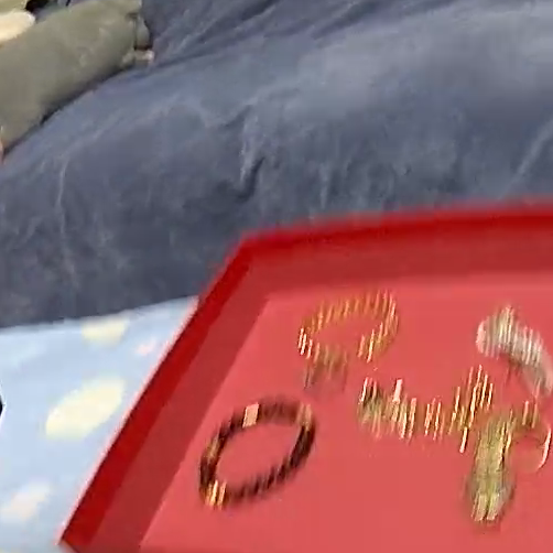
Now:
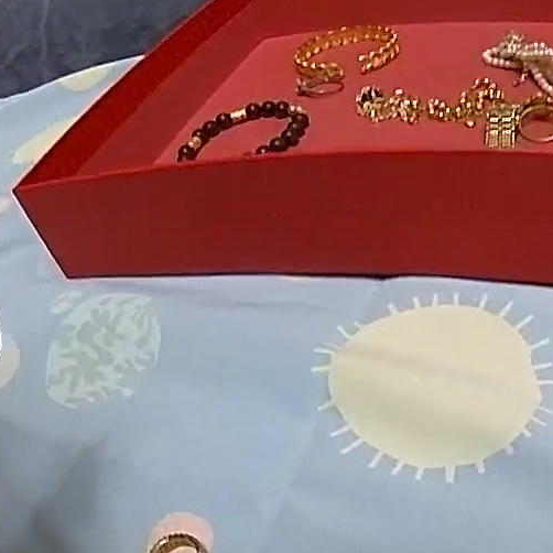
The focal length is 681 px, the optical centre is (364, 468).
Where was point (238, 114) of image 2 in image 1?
[251, 412]
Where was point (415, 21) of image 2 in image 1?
[412, 282]
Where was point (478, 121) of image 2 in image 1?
[471, 437]
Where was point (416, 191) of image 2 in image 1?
out of view
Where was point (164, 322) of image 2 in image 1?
out of view
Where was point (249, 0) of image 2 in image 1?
[252, 262]
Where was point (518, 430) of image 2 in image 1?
out of view
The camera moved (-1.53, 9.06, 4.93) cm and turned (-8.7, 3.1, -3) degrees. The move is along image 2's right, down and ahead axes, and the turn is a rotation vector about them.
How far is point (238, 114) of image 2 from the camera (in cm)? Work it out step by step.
Match in image 1: (251, 412)
Lens distortion: too large to triangulate
Estimated depth ≈ 30.3 cm
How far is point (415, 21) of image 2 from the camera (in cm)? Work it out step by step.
Match in image 1: (412, 282)
Lens distortion: too large to triangulate
Estimated depth ≈ 34.0 cm
